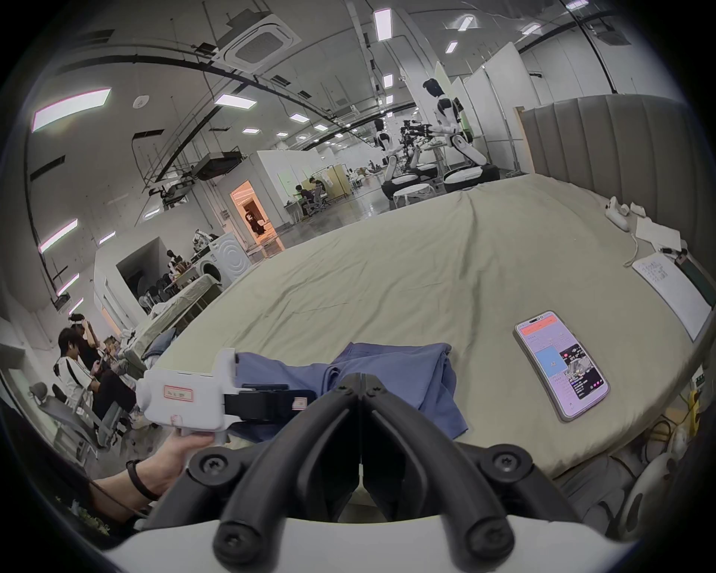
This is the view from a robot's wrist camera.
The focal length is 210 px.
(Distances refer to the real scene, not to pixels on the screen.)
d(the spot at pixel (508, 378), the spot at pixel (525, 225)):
17.3 in
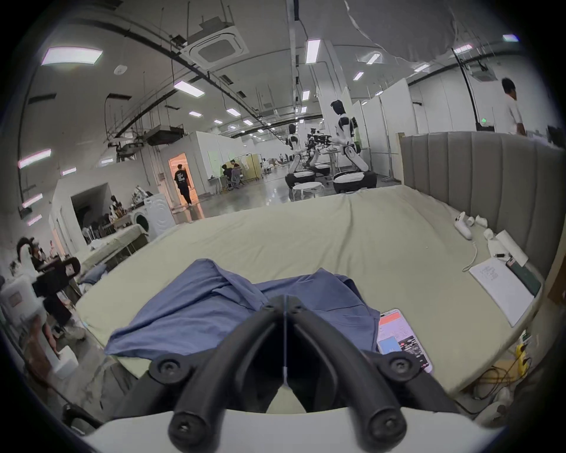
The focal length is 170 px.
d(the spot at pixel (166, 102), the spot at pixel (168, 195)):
180.5 in
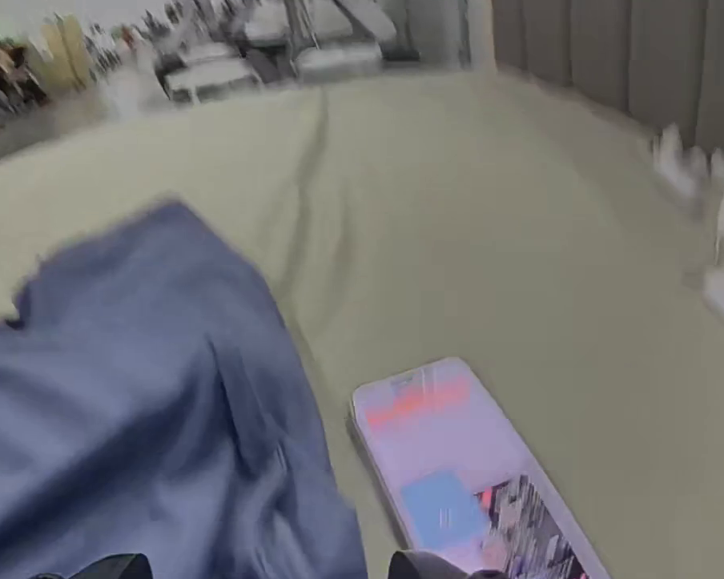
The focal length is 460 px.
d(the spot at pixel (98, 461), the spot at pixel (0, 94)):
312.6 in
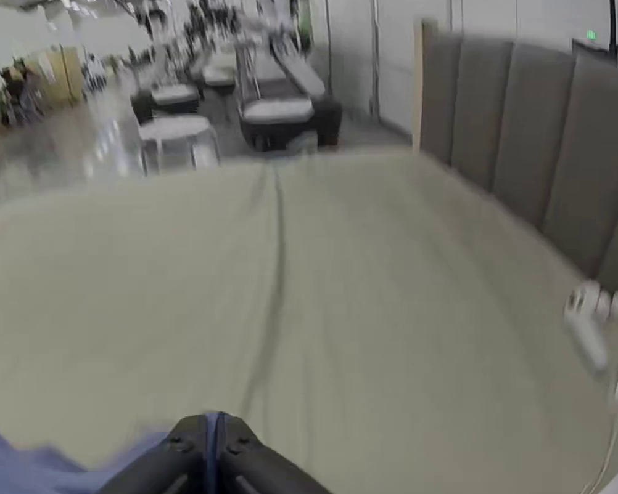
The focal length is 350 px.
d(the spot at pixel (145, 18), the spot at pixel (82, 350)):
144.1 in
